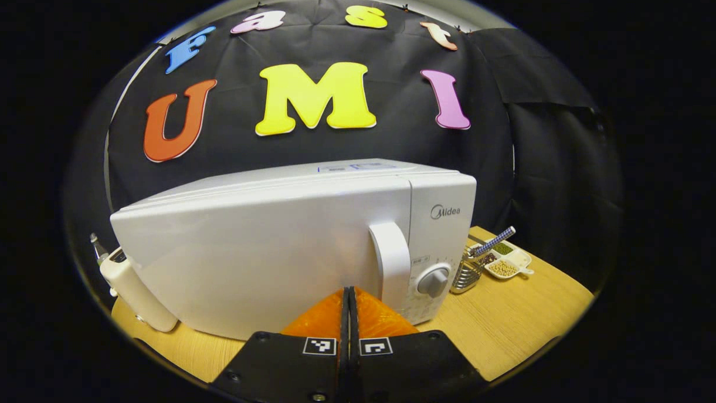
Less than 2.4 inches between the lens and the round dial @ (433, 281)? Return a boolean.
false
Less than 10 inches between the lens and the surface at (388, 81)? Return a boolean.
false
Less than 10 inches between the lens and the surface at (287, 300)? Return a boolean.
true
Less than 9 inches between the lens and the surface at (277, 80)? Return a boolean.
false
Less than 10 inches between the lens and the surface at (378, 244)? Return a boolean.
true
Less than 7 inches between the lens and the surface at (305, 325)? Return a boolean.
true
